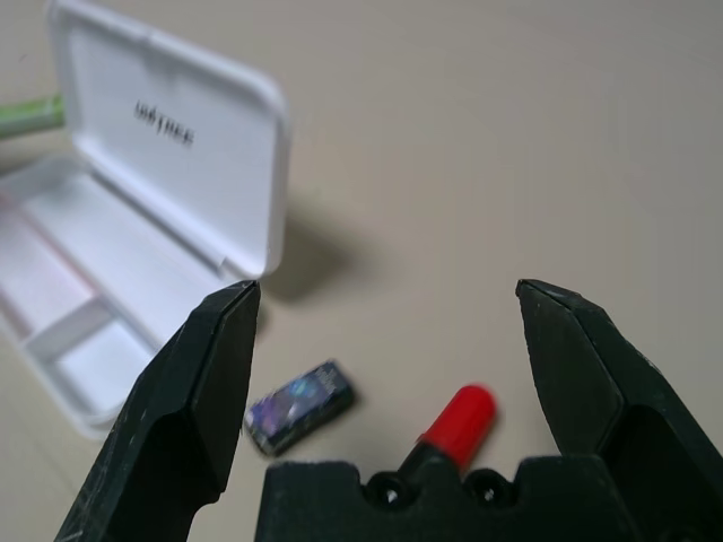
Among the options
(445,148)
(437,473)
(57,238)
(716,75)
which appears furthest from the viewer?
(716,75)

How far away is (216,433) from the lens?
0.083 m

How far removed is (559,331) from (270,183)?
124 mm

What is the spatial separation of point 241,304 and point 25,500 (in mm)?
134

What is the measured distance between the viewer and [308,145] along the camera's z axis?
310 millimetres

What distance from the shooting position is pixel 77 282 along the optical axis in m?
0.223

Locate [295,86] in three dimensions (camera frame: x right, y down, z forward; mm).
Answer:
(-51, -155, 371)

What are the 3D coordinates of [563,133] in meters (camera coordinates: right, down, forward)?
(0.147, -0.097, 0.311)

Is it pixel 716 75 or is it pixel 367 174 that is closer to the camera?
pixel 367 174

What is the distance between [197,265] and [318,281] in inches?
2.46

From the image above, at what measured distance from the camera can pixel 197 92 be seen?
19.7cm

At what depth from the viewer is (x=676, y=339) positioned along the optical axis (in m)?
0.196

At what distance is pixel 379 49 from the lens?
418mm

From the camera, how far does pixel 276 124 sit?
16.9cm

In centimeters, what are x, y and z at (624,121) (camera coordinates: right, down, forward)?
(19.7, -10.9, 32.1)

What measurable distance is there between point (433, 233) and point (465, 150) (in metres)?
0.086

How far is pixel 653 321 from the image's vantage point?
20.3 centimetres

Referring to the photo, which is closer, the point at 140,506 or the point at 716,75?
the point at 140,506

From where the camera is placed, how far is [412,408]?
0.178 metres

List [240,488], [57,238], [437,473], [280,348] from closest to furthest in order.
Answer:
1. [437,473]
2. [240,488]
3. [280,348]
4. [57,238]

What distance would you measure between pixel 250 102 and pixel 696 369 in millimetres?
217

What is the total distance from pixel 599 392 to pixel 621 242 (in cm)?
18.9

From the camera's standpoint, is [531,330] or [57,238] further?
[57,238]
